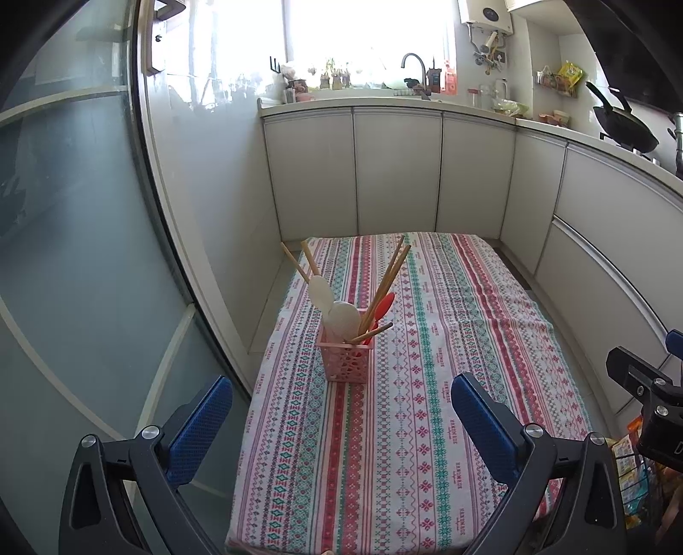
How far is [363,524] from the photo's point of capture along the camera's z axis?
0.241m

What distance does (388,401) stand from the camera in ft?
1.272

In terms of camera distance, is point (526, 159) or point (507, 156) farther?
point (507, 156)

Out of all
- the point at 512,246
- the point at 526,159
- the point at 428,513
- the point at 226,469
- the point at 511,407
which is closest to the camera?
the point at 428,513

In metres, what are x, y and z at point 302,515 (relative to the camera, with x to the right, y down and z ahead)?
(-0.052, 0.278, 0.252)

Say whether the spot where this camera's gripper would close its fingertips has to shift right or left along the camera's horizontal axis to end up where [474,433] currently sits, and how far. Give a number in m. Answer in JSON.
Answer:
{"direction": "right", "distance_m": 0.047}

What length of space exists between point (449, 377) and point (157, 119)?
60.8 centimetres

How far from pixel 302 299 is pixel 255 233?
0.538 meters

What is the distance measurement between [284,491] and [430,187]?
126.6cm

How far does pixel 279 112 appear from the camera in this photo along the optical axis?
907mm

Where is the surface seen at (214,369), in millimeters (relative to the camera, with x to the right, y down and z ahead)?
(-251, 134, 458)

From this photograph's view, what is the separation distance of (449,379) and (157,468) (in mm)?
436

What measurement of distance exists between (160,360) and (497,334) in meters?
0.594

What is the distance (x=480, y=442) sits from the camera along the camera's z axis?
7.1 centimetres

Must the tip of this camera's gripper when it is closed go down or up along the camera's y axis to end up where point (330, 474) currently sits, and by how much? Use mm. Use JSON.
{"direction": "down", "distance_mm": 201}

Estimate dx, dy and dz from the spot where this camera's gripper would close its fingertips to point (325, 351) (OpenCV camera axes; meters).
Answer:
(-0.024, 0.037, 0.234)

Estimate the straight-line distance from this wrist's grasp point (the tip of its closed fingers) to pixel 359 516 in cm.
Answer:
26.9

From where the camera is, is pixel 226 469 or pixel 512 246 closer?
pixel 226 469

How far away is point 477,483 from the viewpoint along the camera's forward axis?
0.265 metres

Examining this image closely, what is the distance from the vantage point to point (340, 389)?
409 mm

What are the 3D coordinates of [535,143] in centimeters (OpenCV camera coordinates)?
(84.7, -69.1, 76.7)

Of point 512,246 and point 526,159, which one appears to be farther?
point 512,246

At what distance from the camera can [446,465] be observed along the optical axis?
0.295m

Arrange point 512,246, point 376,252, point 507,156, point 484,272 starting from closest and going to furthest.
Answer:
point 484,272
point 376,252
point 507,156
point 512,246

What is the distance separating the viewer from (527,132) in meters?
0.796

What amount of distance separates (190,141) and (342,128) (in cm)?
70.7

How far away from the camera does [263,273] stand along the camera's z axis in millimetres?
1070
